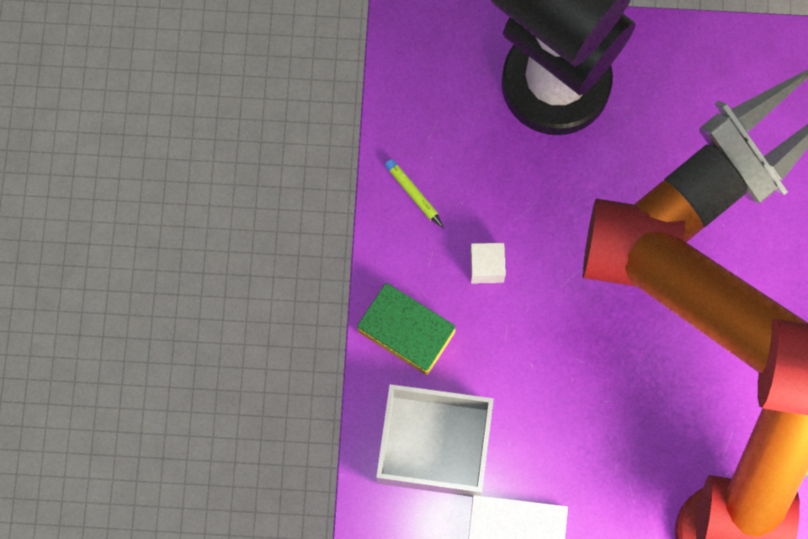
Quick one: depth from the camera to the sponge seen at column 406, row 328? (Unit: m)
about 2.06 meters
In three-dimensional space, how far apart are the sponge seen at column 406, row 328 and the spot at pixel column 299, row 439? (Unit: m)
about 0.91 meters
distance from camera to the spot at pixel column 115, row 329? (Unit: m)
about 2.97 meters
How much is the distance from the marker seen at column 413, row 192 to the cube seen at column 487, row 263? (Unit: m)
about 0.14 meters
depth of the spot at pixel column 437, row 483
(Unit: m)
about 1.99 meters
